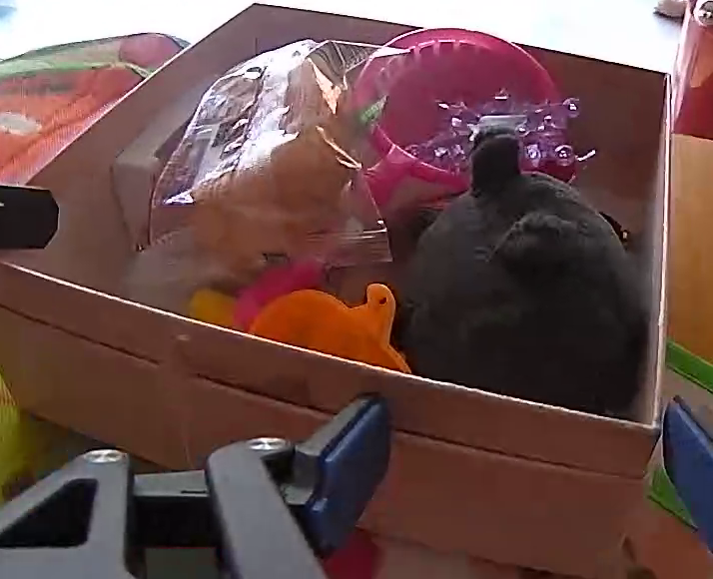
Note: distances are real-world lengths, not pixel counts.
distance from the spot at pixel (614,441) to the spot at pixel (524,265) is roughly 6.0 cm
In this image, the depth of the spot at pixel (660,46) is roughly 180.1 cm.
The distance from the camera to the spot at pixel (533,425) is 13.8 cm.
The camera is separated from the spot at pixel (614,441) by 13.4 cm.
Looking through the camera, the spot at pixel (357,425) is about 12.1 cm away.
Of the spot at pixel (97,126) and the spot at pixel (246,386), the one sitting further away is the spot at pixel (97,126).
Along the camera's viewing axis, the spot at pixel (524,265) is 18.2 cm out.
